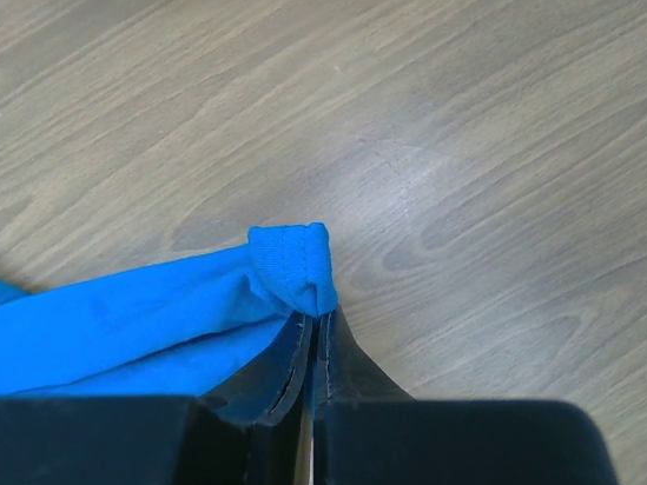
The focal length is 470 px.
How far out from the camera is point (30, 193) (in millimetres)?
269

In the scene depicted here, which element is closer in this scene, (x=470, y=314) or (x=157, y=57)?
(x=470, y=314)

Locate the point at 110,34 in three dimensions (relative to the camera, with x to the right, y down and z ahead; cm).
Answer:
(-12.2, -11.9, 27.2)

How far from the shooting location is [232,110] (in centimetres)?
26.2

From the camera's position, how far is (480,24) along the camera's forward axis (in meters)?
0.254

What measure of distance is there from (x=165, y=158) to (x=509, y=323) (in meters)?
0.208

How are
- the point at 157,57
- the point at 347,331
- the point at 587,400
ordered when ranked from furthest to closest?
1. the point at 157,57
2. the point at 587,400
3. the point at 347,331

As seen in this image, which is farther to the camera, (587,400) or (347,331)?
(587,400)

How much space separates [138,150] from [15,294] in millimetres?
103

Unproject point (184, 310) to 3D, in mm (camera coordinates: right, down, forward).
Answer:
(-71, 35, 237)

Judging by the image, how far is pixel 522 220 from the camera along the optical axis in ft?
0.801

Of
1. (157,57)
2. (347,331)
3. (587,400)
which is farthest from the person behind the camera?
(157,57)

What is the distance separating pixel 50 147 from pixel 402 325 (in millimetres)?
222

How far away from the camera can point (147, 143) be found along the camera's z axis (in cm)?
26.5

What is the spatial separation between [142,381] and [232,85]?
0.553ft

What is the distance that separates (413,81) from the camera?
0.837 ft

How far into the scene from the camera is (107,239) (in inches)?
10.34

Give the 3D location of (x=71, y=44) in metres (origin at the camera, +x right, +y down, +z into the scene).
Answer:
(-0.146, -0.115, 0.274)

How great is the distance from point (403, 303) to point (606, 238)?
11.2 cm

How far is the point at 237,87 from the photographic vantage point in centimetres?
26.3

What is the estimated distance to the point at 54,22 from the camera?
275 millimetres

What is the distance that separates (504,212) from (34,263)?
0.860 ft
